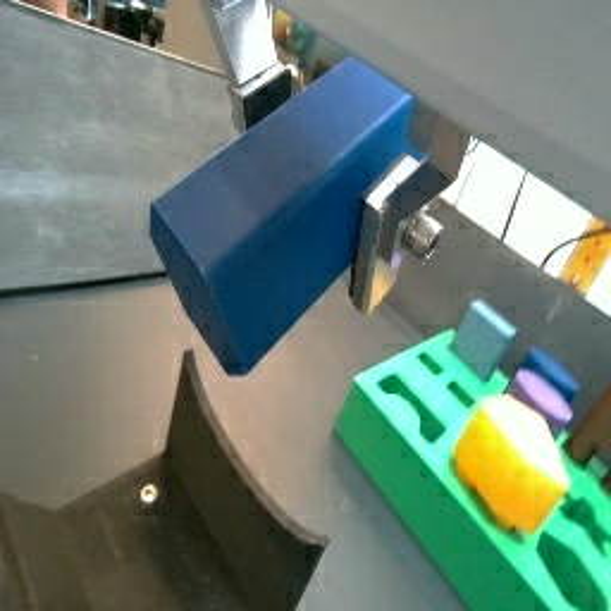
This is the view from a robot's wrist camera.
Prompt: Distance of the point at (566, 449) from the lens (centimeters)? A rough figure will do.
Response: 39 cm

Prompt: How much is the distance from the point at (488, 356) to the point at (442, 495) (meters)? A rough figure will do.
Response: 0.18 m

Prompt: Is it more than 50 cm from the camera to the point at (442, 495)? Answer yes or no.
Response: No

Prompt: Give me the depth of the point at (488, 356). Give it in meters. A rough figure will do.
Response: 0.42 m

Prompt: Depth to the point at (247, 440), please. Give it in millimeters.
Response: 307 mm

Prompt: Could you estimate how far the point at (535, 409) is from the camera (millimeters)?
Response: 319 mm

